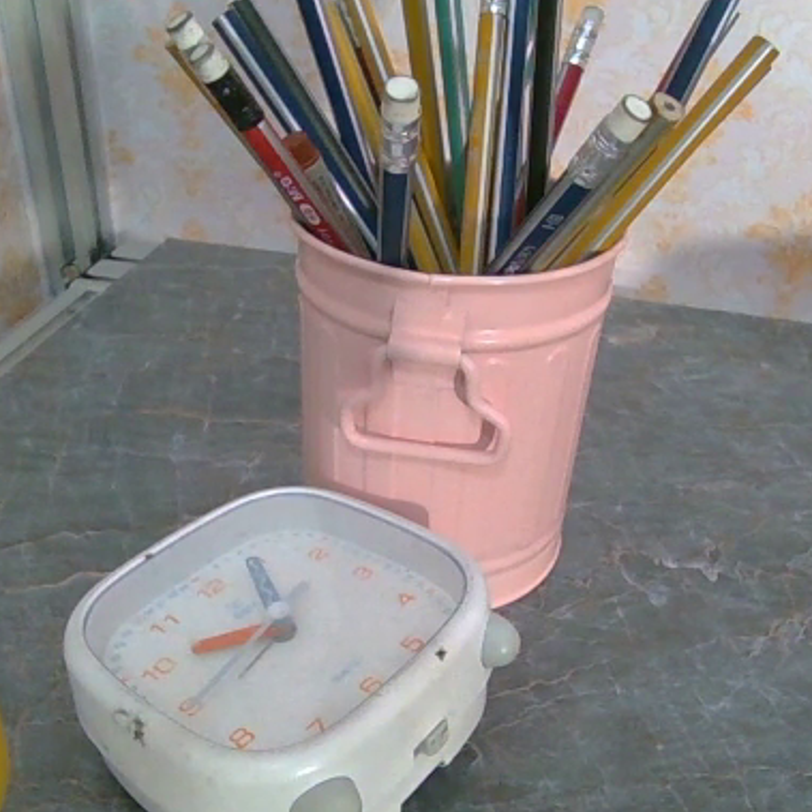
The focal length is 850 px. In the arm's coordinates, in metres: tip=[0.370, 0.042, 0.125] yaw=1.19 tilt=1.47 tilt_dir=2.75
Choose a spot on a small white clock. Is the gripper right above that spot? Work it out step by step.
Small white clock: pixel (277, 669)
Going straight down, the gripper lands: below the image
Gap right in the image: about -0.026 m
Gap up in the image: about 0.075 m
Image right, in the arm's axes = (cos(yaw), sin(yaw)) = (cos(1.19), sin(1.19)) = (0.372, 0.928)
Image up, in the arm's axes = (-sin(yaw), cos(yaw)) = (-0.928, 0.372)
Move = gap right * image right + gap up * image up = -0.026 * (0.372, 0.928) + 0.075 * (-0.928, 0.372) = (-0.079, 0.004) m
Target = tip + move = (0.370, 0.042) + (-0.079, 0.004) = (0.291, 0.046) m
Distance to move = sqrt((-0.079)^2 + 0.004^2) = 0.079 m
Lined up (within 0.02 m)? 0.079 >= 0.02, so no
